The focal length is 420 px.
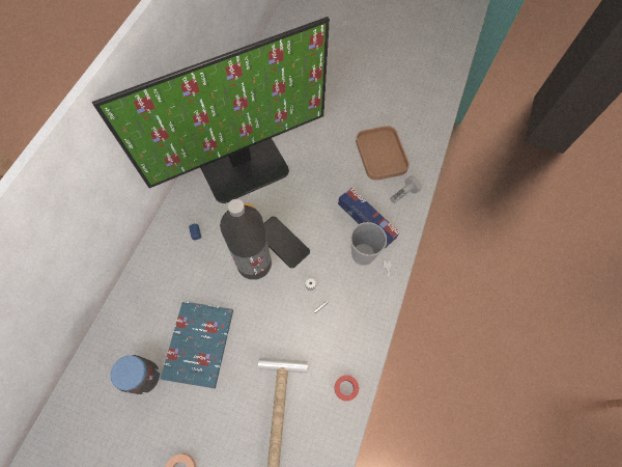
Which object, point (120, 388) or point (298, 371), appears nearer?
point (120, 388)

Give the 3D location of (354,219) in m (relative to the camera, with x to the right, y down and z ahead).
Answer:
(0.115, -0.037, 1.125)

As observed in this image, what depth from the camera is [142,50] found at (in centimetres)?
88.3

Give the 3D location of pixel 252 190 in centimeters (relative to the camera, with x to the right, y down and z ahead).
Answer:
(-16.0, -11.7, 115.1)

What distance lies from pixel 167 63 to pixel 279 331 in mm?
679

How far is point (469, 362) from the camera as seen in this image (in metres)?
1.710

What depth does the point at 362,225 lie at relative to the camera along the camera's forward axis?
3.335 feet

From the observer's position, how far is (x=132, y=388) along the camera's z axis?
0.860 m

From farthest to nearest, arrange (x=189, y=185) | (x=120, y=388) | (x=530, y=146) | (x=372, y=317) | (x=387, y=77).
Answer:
(x=530, y=146)
(x=387, y=77)
(x=189, y=185)
(x=372, y=317)
(x=120, y=388)

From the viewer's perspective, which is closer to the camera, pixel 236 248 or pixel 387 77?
pixel 236 248

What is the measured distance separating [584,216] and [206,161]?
1.798 meters

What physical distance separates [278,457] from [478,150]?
70.20 inches

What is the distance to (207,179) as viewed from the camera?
116.2 cm

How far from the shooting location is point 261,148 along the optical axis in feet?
3.953

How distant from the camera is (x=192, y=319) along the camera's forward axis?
39.33 inches

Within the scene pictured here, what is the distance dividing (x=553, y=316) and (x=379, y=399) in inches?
32.49

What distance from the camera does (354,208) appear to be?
109.7 centimetres
